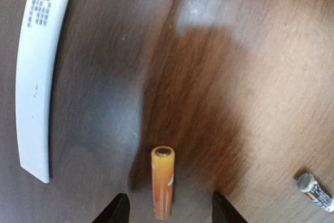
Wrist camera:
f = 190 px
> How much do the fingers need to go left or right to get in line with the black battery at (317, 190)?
right: 7.8 cm
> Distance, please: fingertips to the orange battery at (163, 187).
~1.6 cm
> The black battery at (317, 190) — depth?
~7.2 cm
